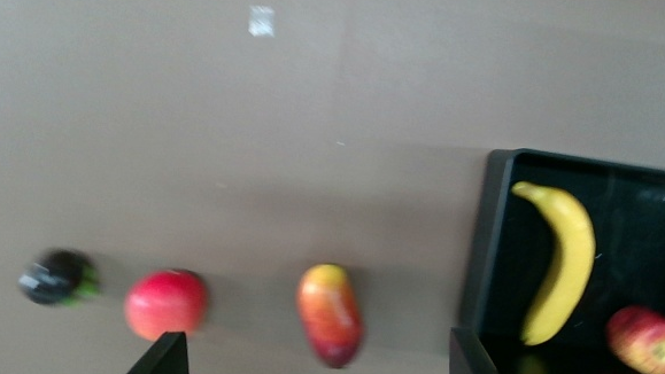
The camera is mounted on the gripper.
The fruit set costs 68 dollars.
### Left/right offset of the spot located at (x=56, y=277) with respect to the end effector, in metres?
0.310 left

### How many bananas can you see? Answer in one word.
One

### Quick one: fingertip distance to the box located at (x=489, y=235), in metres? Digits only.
0.310

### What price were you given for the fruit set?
The fruit set costs 68 dollars.

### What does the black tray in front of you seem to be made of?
Probably plastic

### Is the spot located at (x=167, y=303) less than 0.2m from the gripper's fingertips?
No.

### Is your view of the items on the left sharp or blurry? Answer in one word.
Blurry

